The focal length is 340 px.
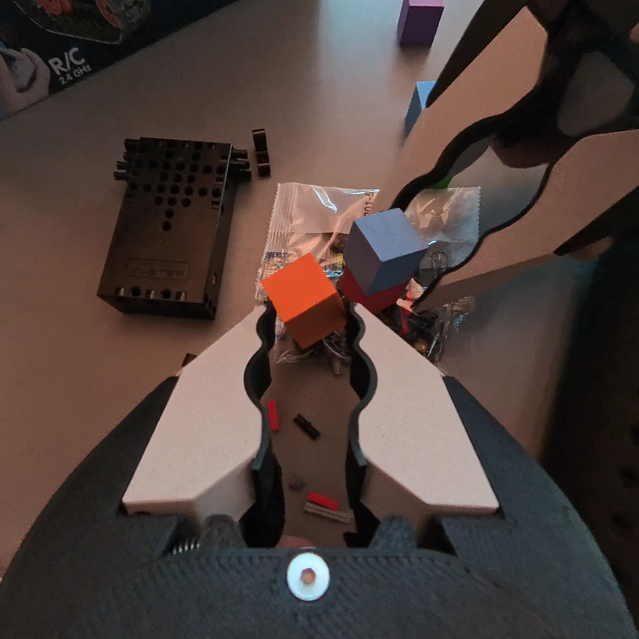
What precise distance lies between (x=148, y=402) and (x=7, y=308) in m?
0.182

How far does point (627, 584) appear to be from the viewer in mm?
142

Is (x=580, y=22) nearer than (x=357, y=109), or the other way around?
(x=580, y=22)

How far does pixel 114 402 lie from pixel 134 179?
0.127m

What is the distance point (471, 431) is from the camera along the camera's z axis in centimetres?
7.6

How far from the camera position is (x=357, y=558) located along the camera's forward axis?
0.049 m

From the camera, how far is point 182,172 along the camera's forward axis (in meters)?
0.201

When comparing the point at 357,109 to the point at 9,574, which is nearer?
the point at 9,574

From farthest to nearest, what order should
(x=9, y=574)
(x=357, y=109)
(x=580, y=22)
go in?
1. (x=357, y=109)
2. (x=580, y=22)
3. (x=9, y=574)

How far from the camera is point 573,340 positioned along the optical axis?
200 mm

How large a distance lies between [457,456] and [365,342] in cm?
4.6

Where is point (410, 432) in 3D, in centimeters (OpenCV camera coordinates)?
(2.1, 2.6, 7.6)

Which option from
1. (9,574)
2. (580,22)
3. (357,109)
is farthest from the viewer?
(357,109)

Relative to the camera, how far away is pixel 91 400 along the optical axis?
17.9cm

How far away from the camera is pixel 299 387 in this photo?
18.6 centimetres

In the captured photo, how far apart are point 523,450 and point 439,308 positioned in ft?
0.444

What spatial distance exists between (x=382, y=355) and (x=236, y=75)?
0.855ft

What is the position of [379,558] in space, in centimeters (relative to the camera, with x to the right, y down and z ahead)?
(0.9, 3.6, 4.9)

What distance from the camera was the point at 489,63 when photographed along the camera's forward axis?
136 mm

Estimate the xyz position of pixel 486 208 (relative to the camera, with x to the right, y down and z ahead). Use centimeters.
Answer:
(10.9, -7.1, 22.9)

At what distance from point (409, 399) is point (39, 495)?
19.5 cm

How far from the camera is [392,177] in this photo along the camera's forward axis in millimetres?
162
